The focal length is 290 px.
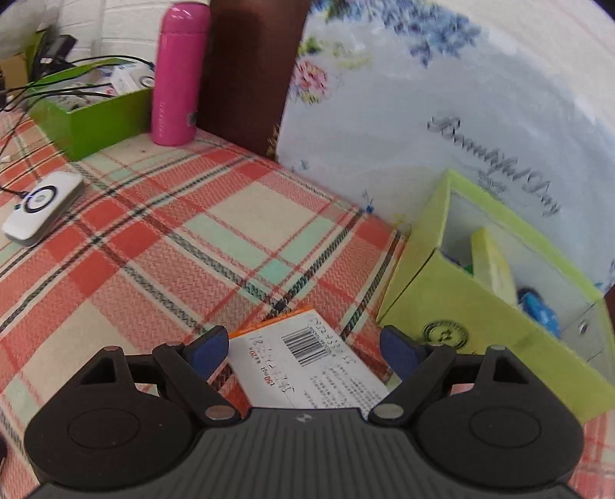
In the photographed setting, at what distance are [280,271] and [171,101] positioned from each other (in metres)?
0.263

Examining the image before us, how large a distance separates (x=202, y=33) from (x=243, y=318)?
0.326m

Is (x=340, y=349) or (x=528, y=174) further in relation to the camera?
(x=528, y=174)

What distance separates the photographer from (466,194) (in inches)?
10.32

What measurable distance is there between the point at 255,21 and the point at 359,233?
28.9 centimetres

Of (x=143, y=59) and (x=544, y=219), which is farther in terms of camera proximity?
(x=143, y=59)

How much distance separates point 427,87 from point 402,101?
0.100ft

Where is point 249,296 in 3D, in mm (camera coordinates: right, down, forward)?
(-40, 27, 209)

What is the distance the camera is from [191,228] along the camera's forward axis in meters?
0.237

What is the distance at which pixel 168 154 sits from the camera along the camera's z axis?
309 mm

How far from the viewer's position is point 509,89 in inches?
7.12

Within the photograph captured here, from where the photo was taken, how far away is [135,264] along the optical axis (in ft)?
0.647

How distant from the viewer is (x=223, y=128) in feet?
1.201

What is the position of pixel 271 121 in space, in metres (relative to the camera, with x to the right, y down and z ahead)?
(-0.040, -0.173, 0.325)

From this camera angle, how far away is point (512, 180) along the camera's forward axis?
0.229 meters

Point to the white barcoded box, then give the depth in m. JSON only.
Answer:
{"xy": [308, 369], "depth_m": 0.149}

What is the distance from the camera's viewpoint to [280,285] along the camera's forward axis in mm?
222

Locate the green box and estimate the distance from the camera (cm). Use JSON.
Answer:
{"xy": [481, 326], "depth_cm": 16.3}

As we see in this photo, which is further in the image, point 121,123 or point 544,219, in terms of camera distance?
point 121,123
